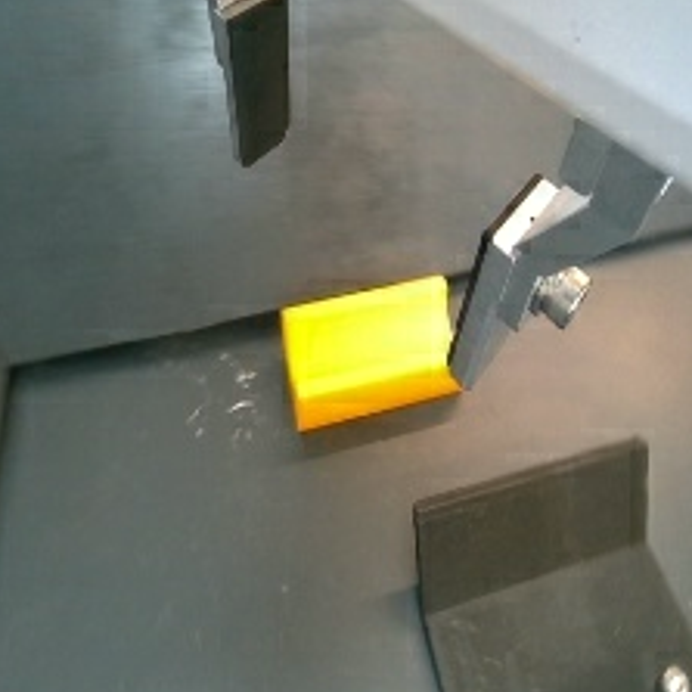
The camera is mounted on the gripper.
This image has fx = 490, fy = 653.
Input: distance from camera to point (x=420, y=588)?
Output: 22.5 cm
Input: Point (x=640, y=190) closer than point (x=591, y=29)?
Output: No
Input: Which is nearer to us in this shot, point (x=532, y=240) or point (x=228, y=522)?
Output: Point (x=532, y=240)
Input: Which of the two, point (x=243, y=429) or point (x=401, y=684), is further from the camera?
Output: Point (x=243, y=429)
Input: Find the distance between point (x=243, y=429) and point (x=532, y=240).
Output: 20.1 cm
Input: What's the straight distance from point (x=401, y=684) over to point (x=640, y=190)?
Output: 19.0 cm
